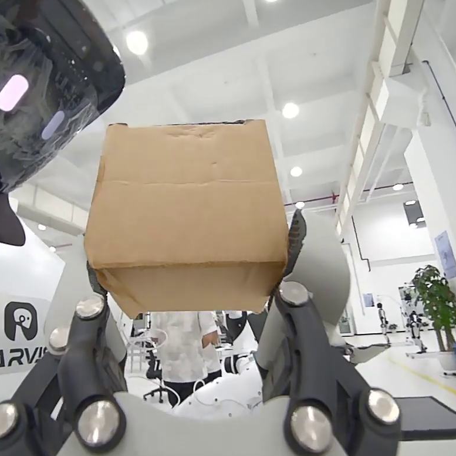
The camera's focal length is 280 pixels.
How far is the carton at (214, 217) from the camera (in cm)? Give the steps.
Actual size ≈ 7.3 cm
Edges: (87, 221), (285, 215)
Size in the image = √((285 - 87)² + (221 - 215)²) = 198 px
Distance from the camera = focal length × actual size / size in the image = 280 × 7.3 / 198 = 10.3 cm
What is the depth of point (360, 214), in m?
6.85
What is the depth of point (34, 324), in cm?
23.6
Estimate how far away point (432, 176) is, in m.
4.30
